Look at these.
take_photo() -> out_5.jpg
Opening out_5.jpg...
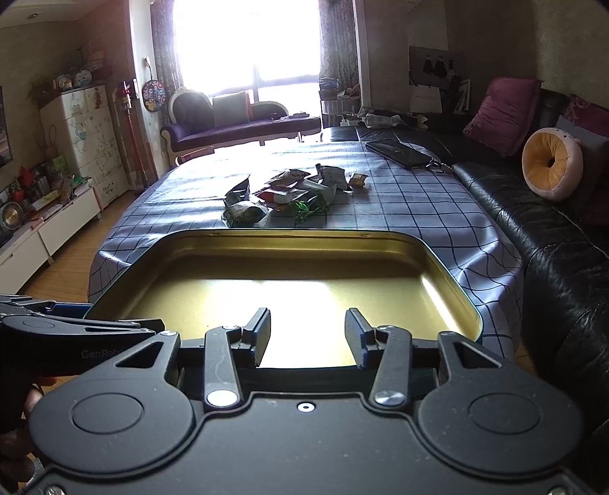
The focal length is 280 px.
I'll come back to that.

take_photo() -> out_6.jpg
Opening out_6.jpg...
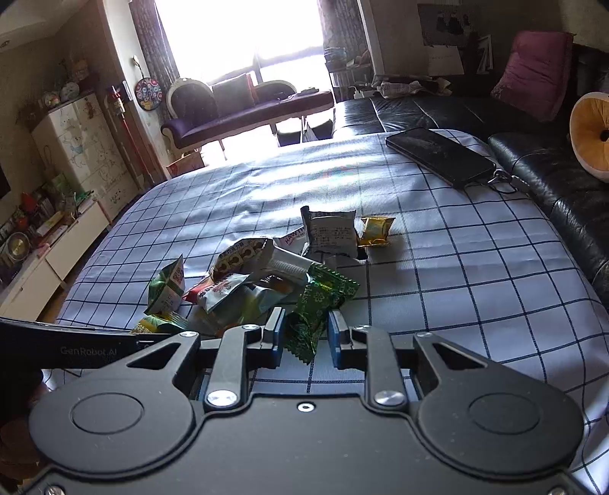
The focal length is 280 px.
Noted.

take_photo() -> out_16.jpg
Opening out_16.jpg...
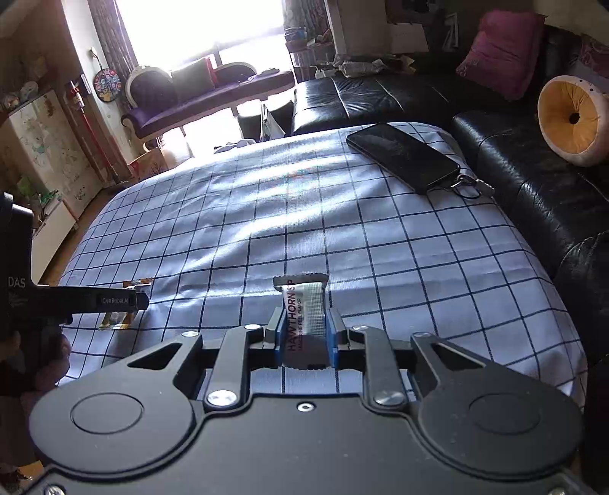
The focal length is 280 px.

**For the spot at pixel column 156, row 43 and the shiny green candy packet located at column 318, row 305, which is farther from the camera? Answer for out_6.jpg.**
The spot at pixel column 156, row 43

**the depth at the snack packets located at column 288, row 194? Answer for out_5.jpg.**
40.3 cm

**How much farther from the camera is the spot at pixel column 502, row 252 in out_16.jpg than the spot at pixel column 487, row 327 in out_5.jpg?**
4.1 cm

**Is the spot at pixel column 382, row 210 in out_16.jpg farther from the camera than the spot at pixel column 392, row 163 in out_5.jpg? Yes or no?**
No

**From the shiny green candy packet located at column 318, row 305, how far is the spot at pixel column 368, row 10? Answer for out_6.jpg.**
224.1 cm

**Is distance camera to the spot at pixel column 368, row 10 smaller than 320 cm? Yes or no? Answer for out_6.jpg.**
Yes

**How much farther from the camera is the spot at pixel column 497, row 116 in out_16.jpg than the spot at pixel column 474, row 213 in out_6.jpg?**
67.5 cm

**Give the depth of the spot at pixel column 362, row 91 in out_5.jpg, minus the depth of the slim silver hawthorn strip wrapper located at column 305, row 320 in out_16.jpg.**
200.7 cm

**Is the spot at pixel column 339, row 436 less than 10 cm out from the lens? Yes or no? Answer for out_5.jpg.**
Yes

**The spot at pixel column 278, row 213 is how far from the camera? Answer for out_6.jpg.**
33.8 cm

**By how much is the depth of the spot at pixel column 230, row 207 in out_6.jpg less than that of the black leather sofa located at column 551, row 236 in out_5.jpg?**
29.0 cm

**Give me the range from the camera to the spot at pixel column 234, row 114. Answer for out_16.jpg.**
271.1 cm

